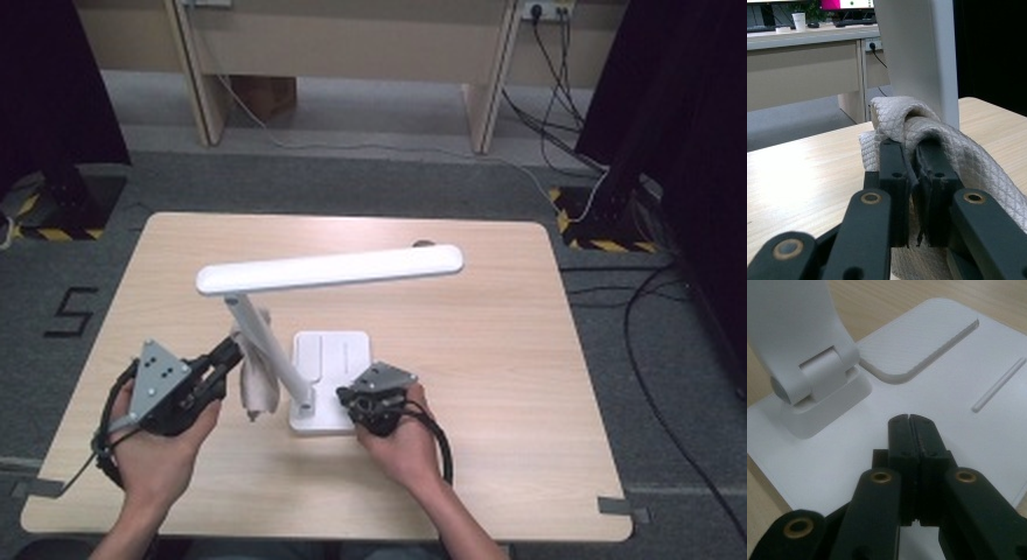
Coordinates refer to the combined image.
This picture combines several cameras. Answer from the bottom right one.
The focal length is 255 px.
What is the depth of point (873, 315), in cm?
21.1
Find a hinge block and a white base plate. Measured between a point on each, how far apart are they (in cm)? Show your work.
Hinge block: at (816, 390), depth ≈ 10.7 cm
White base plate: at (1012, 414), depth ≈ 12.7 cm
Gap across the image ≈ 9.3 cm
Depth gap = 12.7 - 10.7 = 2.0 cm
Total distance = √(gap across the image² + depth gap²) = √(9.3² + 2.0²) = 9.5 cm
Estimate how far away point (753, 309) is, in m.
0.086
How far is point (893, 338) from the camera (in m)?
0.155
